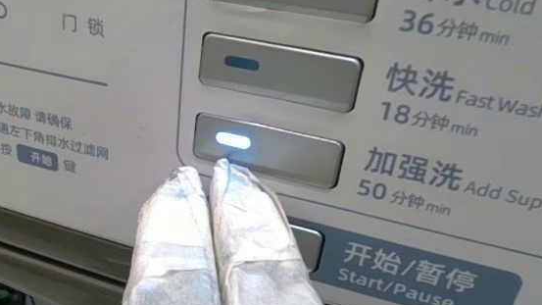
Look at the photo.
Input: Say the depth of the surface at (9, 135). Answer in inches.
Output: 6.1 in
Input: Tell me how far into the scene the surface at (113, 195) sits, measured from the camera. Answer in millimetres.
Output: 154 mm
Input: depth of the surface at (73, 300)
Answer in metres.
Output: 0.170 m
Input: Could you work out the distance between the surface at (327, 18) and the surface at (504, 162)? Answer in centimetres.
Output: 4.3 cm
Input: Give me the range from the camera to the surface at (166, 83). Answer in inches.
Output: 5.5 in
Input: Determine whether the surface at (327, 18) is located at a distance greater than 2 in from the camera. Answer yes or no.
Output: yes
